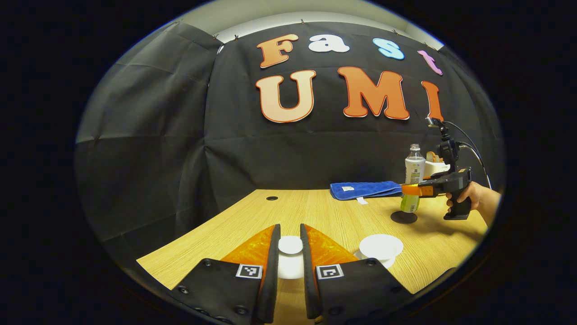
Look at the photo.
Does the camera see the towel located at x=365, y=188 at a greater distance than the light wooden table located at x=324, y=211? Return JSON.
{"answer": true}

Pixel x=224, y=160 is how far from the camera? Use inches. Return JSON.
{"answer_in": 27.6}

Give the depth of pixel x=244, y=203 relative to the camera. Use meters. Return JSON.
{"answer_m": 0.576}

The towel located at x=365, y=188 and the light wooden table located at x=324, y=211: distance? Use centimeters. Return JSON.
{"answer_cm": 25.8}

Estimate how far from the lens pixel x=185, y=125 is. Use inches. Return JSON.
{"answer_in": 20.4}

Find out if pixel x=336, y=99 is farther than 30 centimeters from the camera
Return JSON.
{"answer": true}

